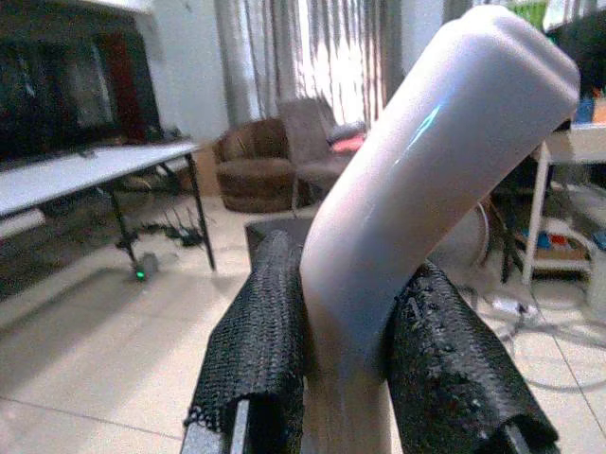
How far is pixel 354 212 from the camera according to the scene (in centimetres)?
7.1

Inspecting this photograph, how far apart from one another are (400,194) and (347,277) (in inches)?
0.71

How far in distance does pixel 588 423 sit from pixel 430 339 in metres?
1.230

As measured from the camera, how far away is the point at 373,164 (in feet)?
0.233

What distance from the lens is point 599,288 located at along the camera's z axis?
49.50 inches

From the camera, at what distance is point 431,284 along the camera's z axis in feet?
0.248

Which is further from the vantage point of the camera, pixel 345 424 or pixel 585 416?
pixel 585 416

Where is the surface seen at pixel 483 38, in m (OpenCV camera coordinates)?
(0.030, -0.031, 0.064)

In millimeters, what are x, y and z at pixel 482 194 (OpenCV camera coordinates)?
(34, -5, 71)

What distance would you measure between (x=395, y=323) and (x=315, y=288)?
0.017 metres

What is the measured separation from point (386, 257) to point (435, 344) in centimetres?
1.7

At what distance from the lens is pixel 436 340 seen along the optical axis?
0.062 meters

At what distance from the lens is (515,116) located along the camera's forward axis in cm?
6.5

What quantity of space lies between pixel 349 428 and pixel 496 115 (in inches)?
2.74

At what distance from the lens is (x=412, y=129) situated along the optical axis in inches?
2.65

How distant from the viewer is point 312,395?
8.0 centimetres

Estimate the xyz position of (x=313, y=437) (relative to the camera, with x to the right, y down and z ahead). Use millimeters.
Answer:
(2, 46, 81)

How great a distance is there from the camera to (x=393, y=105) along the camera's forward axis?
2.94 inches

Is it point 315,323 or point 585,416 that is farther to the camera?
point 585,416

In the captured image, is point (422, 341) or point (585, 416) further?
point (585, 416)

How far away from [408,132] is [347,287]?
0.030m
